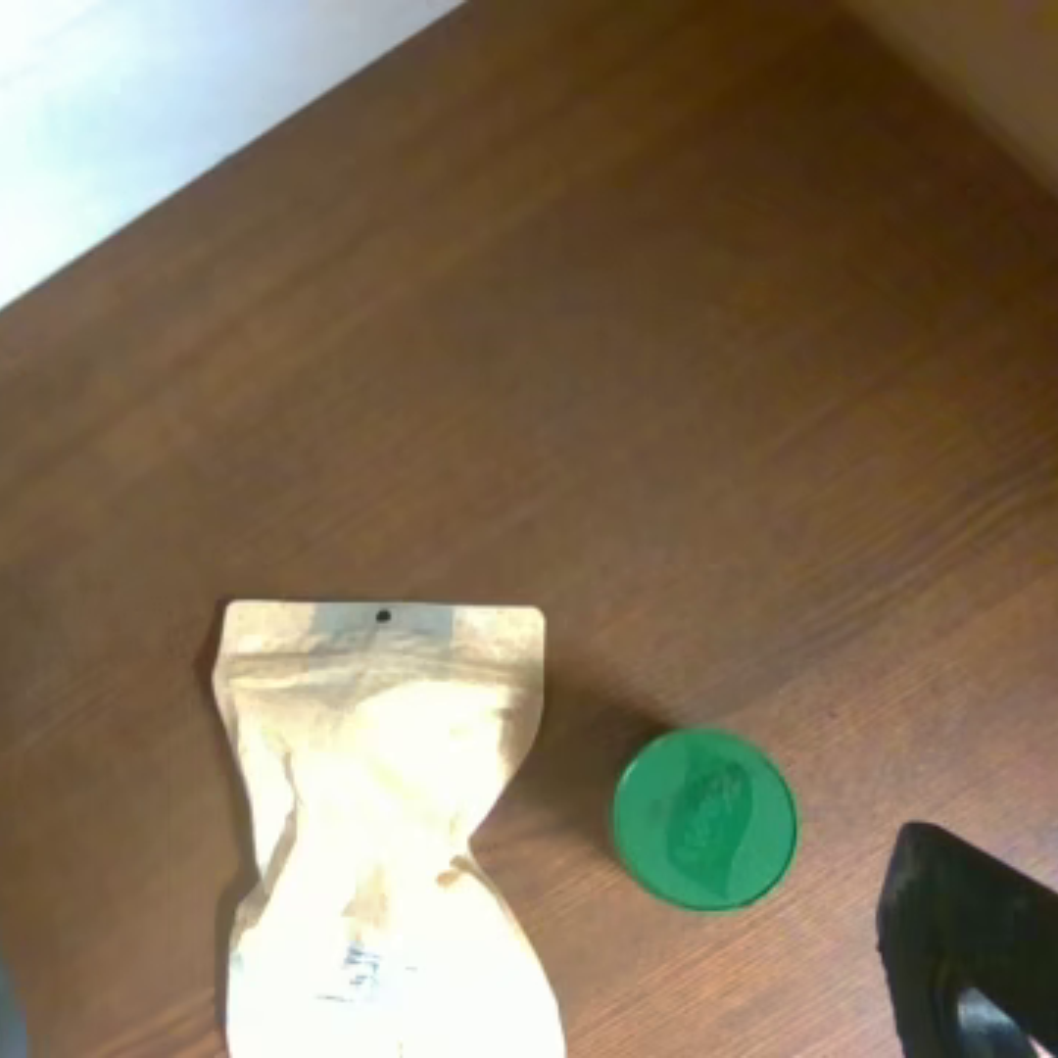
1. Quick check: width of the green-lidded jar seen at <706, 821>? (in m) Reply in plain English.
For the green-lidded jar seen at <706, 821>, the width is 0.065 m.
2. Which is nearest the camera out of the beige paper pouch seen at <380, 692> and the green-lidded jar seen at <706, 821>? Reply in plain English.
Measured from the camera, the closer of the beige paper pouch seen at <380, 692> and the green-lidded jar seen at <706, 821> is the green-lidded jar.
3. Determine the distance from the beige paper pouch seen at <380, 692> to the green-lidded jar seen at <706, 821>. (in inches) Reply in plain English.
As the crow flies, the beige paper pouch seen at <380, 692> to the green-lidded jar seen at <706, 821> is 5.9 in.
